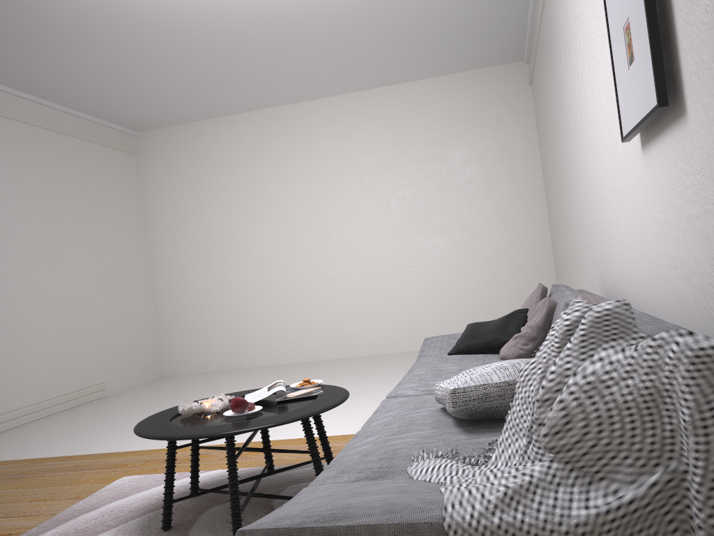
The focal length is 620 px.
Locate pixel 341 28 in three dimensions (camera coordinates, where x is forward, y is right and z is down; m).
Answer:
(5.59, -0.37, -2.17)

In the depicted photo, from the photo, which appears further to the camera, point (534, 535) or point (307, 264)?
point (307, 264)

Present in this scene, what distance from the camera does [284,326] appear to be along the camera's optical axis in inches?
306

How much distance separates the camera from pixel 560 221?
18.9ft

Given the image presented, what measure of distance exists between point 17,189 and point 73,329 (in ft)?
5.03

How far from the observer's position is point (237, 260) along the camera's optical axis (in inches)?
310

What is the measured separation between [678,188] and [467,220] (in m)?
5.34

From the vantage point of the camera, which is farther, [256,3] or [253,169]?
[253,169]

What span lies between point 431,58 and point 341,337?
3.42 m

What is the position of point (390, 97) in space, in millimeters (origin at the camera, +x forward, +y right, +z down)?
(7464, 101, -2068)

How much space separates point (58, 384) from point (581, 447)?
626cm

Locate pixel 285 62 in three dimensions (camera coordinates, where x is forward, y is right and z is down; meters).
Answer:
(6.25, -0.97, -2.08)

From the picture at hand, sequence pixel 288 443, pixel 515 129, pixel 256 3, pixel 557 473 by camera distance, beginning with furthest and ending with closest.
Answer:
pixel 515 129 → pixel 256 3 → pixel 288 443 → pixel 557 473

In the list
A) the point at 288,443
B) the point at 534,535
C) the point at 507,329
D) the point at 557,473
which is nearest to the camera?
the point at 534,535

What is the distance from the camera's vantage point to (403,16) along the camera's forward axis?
18.0 feet

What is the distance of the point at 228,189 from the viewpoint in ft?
25.9

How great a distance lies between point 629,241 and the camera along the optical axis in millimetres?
2828

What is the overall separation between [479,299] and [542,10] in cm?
337

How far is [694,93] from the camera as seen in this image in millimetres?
1712

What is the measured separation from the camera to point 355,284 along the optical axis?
24.9 feet

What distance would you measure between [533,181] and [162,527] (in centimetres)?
571

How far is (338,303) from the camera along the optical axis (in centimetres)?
763
